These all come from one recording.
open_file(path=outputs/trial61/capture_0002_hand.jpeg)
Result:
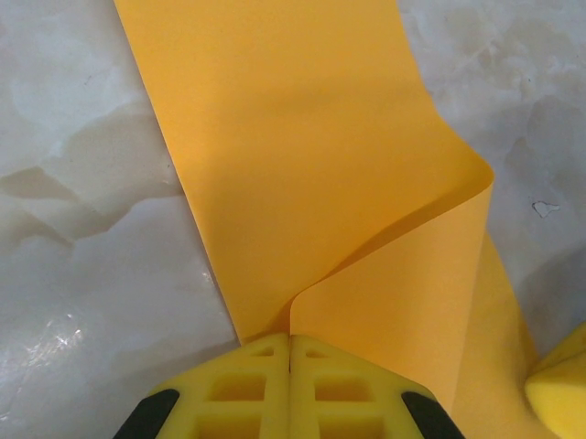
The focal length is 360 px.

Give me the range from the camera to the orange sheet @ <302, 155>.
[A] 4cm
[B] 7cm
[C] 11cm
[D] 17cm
[C]
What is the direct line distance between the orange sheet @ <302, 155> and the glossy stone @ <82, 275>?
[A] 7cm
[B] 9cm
[A]
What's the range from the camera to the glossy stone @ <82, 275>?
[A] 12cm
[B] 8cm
[B]
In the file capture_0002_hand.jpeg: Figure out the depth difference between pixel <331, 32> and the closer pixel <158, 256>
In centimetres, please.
3cm
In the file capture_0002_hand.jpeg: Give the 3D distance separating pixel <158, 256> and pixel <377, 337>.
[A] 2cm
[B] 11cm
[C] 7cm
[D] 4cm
[C]
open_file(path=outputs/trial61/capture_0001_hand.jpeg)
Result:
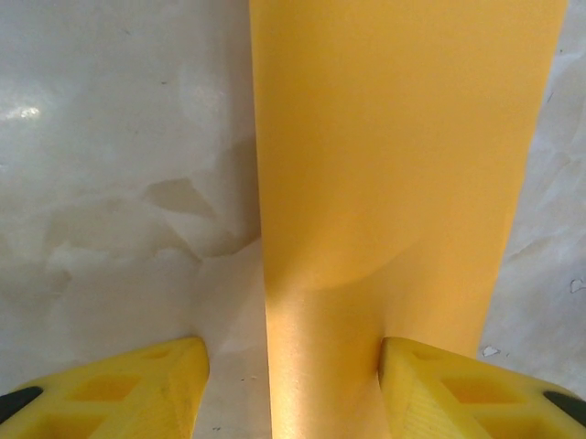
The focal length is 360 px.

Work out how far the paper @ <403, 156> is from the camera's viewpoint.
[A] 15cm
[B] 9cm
[B]
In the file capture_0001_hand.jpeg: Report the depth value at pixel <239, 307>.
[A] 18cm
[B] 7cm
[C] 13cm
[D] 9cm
[D]
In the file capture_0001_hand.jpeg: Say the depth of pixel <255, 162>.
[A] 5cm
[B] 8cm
[B]
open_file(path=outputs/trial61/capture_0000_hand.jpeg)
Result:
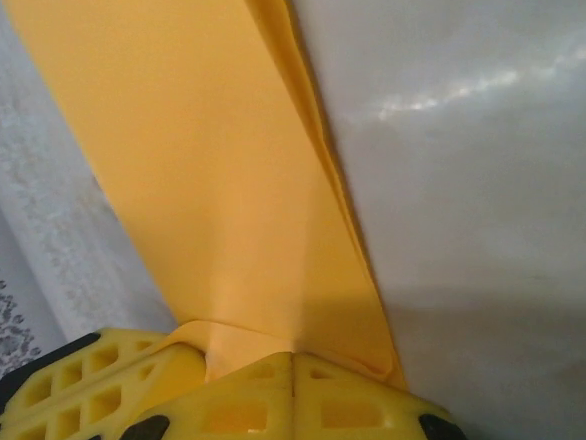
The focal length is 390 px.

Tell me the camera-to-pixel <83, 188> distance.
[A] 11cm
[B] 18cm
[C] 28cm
[B]
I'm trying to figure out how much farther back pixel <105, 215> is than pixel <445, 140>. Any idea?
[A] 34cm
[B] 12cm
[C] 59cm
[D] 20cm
[B]
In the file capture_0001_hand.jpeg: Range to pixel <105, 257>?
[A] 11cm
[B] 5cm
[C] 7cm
[C]
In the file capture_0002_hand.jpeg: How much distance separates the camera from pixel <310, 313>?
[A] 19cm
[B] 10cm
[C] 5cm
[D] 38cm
[B]
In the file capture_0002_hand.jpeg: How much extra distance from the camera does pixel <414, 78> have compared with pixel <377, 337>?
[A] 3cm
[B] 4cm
[A]
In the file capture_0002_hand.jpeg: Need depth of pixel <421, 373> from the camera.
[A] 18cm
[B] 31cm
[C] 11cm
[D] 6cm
[C]
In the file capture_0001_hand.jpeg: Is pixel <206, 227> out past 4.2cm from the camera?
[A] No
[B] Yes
[B]
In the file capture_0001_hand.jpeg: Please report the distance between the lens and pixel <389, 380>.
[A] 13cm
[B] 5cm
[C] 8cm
[C]
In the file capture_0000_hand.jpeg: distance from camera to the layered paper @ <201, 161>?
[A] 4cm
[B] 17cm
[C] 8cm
[C]
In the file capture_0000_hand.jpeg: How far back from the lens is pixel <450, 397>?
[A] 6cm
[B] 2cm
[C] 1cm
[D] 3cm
[A]
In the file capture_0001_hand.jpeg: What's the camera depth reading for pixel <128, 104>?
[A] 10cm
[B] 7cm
[B]
